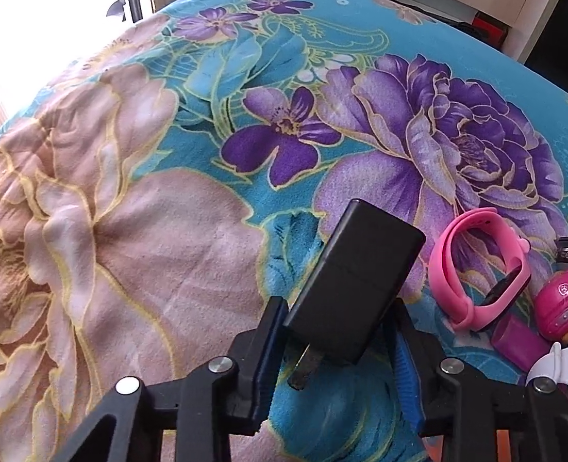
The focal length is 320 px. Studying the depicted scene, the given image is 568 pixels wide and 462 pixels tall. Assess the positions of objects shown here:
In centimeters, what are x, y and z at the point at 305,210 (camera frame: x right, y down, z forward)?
(1.0, -1.0, 15.0)

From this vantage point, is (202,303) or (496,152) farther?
(496,152)

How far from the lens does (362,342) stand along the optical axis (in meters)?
0.10

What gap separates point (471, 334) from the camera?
120 mm

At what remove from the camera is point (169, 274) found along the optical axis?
13.1 cm

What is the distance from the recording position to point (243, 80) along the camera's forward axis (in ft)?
0.63

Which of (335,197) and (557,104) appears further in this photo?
(557,104)

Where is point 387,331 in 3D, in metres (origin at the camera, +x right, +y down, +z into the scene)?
(0.037, 0.038, 0.109)

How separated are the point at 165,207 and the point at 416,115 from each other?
16.3 cm

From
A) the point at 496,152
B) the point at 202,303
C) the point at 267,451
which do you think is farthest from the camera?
the point at 496,152

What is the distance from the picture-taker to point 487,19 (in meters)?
0.89

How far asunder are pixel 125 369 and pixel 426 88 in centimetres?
25.5

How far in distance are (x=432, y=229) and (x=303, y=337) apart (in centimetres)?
8.9

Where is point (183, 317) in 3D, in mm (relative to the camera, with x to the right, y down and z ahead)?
(-42, 35, 123)

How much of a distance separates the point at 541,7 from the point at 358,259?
3.200 ft

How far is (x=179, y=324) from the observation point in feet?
0.40

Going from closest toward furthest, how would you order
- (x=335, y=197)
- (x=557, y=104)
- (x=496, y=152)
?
(x=335, y=197) → (x=496, y=152) → (x=557, y=104)

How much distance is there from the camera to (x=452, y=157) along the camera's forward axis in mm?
170

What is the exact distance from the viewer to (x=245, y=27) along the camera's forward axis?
0.23 m

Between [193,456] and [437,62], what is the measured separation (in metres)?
0.30

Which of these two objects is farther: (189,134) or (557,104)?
(557,104)

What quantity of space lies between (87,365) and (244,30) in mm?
264

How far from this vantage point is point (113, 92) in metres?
0.18
